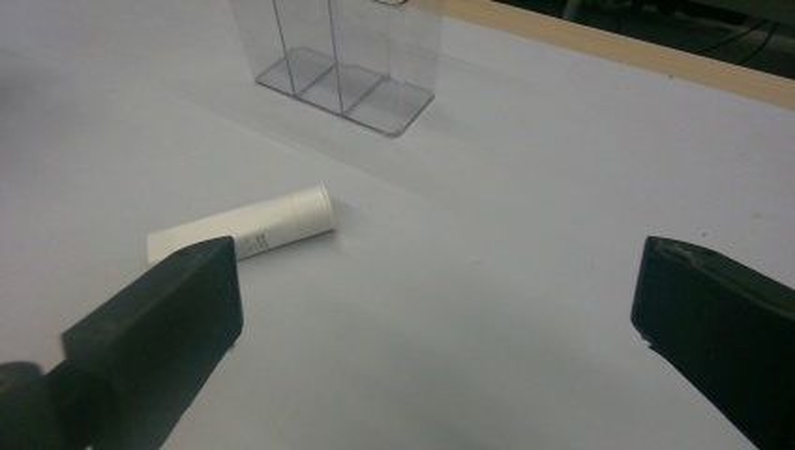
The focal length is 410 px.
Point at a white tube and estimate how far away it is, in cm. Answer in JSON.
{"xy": [285, 220], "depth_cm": 19.9}
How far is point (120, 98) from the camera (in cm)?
29.2
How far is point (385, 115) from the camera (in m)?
0.255
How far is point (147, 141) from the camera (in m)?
0.264
